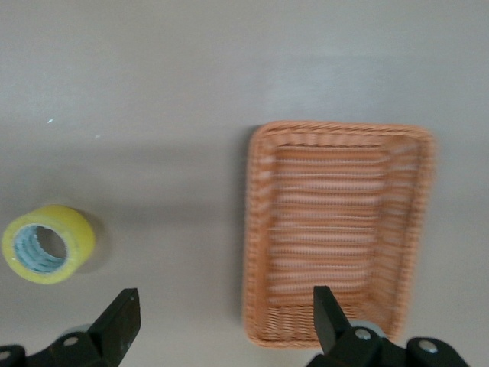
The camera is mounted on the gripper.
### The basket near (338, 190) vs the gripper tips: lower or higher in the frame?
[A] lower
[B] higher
[B] higher

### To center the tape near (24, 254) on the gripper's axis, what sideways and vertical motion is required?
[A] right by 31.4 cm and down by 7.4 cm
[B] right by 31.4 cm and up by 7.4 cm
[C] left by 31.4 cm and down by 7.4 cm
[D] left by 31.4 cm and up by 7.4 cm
[C] left by 31.4 cm and down by 7.4 cm

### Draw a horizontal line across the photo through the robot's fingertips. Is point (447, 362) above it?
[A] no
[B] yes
[A] no

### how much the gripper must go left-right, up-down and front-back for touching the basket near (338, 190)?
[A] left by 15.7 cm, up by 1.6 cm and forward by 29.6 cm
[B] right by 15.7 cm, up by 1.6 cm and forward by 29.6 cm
[B] right by 15.7 cm, up by 1.6 cm and forward by 29.6 cm

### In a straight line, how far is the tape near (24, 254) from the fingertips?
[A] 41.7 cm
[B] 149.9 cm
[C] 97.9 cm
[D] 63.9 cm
[A] 41.7 cm

